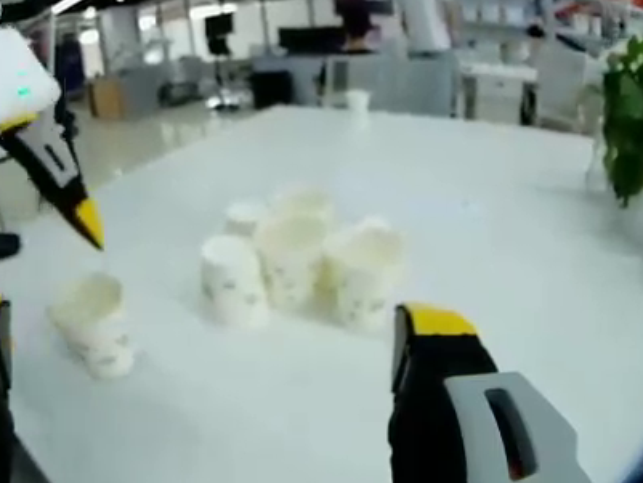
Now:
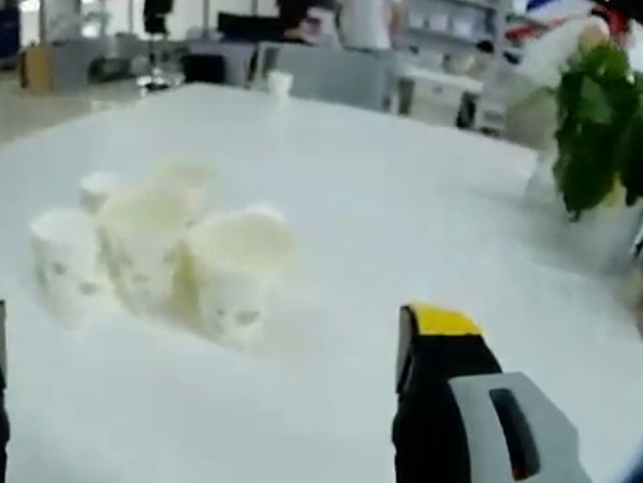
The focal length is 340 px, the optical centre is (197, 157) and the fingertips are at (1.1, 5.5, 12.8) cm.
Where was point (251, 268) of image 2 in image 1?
[381, 268]
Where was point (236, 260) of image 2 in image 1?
[364, 264]
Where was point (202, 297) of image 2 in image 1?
[340, 296]
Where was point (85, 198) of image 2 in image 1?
[232, 225]
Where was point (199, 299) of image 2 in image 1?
[338, 297]
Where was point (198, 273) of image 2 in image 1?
[336, 277]
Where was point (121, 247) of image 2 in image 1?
[274, 264]
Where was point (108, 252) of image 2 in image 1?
[265, 269]
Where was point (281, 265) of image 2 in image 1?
[400, 264]
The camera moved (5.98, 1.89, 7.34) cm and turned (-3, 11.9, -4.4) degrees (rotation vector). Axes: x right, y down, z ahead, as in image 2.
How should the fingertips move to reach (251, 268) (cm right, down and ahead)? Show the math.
Match in image 1: (381, 268)
Lens distortion: too large to triangulate
Depth ≈ 20.5 cm
Right of the camera ≈ 3.4 cm
Down from the camera ≈ 7.0 cm
From the fingertips = (right, down, depth) - fingertips = (3.4, 7.0, 20.5) - (1.1, 5.5, 12.8) = (2.3, 1.5, 7.7) cm
Would the fingertips close on that exact spot? no
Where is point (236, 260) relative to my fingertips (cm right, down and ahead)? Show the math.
Match in image 1: (364, 264)
Lens distortion: too large to triangulate
Depth ≈ 21.1 cm
Right of the camera ≈ 2.5 cm
Down from the camera ≈ 6.6 cm
From the fingertips = (right, down, depth) - fingertips = (2.5, 6.6, 21.1) - (1.1, 5.5, 12.8) = (1.4, 1.1, 8.3) cm
Would the fingertips close on that exact spot? no
